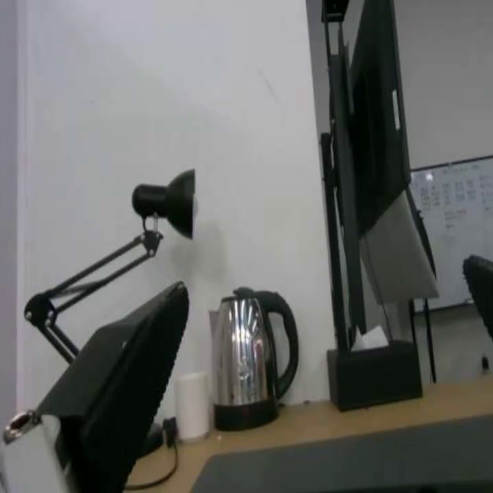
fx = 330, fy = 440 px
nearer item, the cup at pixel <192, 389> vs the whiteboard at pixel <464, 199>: the cup
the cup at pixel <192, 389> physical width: 7 cm
